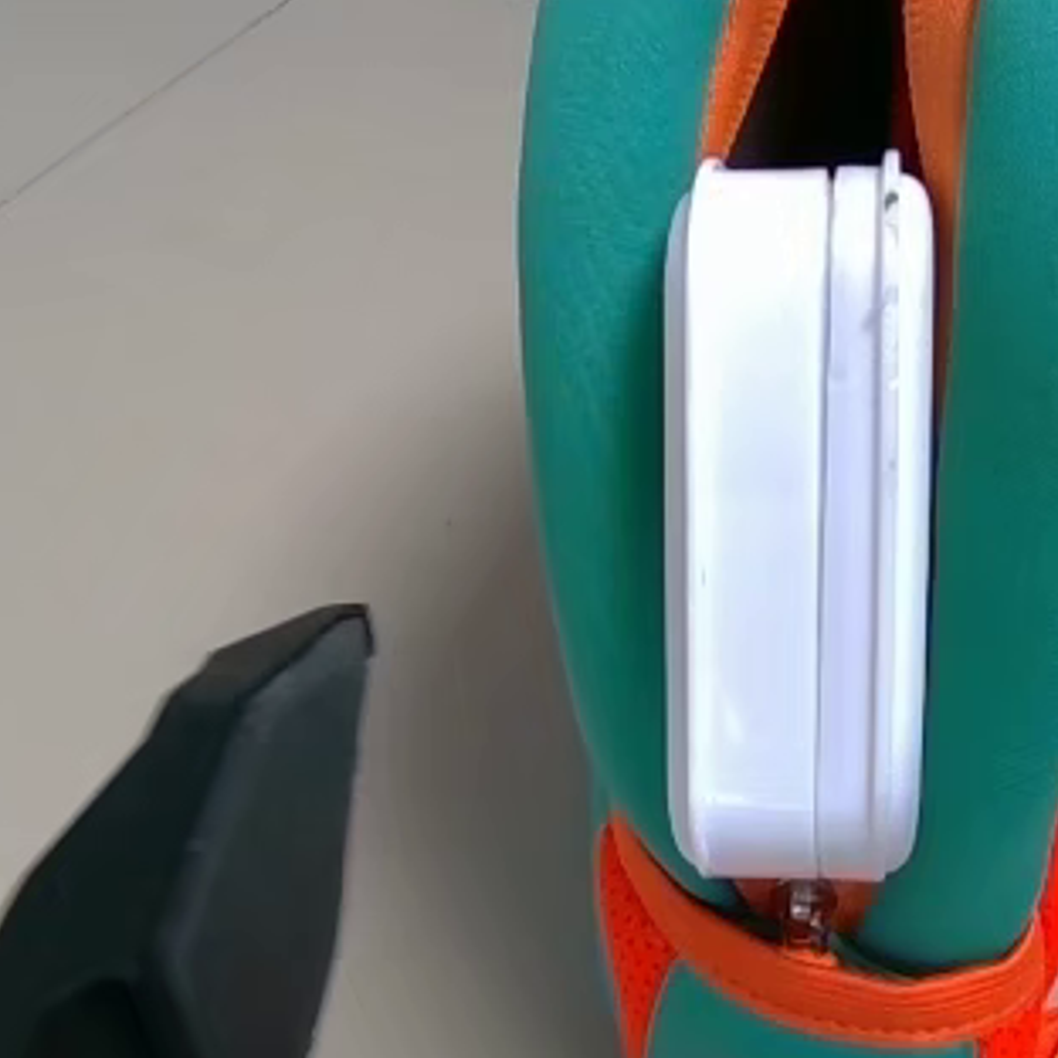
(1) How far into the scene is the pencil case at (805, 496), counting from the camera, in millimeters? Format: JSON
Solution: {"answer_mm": 151}
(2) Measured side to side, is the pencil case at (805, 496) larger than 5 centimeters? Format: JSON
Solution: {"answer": false}
